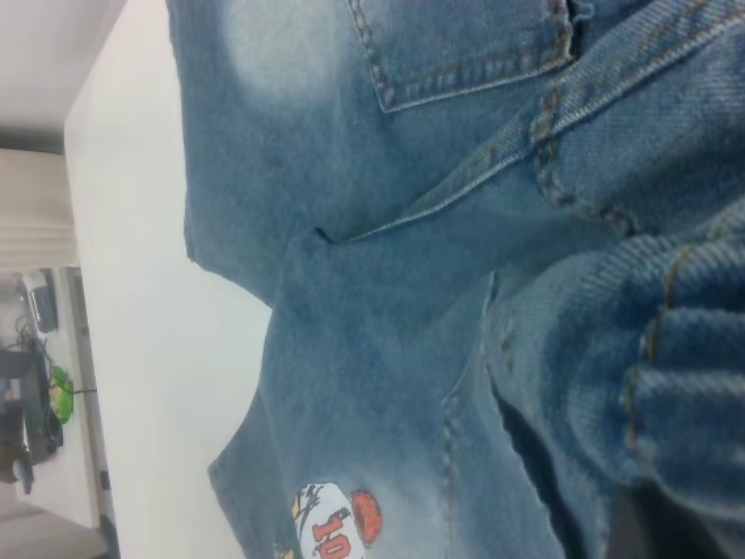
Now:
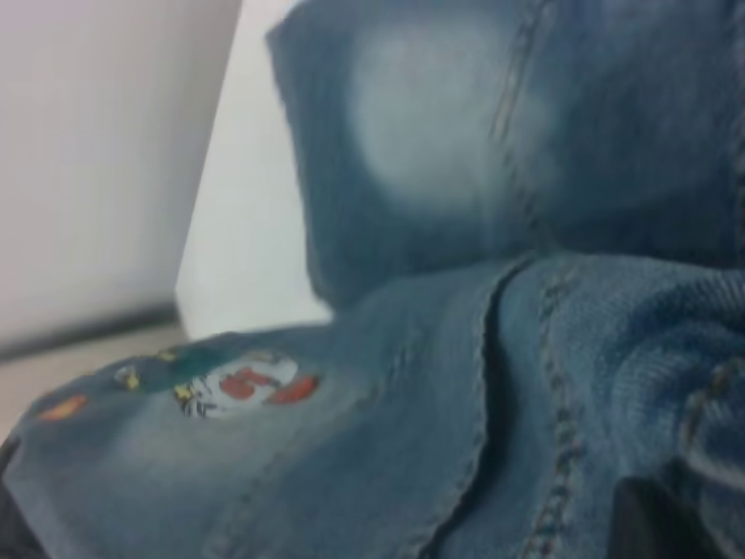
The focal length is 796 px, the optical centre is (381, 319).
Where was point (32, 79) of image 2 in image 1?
out of view
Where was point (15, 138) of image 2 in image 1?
out of view
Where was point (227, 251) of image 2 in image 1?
[131, 106]
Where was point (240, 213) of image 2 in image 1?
[155, 71]
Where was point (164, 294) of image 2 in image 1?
[55, 121]
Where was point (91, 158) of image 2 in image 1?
out of view
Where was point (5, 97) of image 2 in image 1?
out of view
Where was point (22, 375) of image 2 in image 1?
out of view
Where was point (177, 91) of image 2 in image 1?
out of view
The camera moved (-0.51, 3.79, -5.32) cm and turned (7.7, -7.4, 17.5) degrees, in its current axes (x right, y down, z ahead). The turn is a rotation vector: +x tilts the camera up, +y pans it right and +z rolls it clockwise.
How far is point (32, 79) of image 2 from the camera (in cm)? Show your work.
Same point in image 1: out of view, so can't triangulate
Estimated depth ≈ 64.2 cm
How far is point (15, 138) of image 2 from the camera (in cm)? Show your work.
Same point in image 1: out of view, so can't triangulate
Estimated depth ≈ 69.4 cm
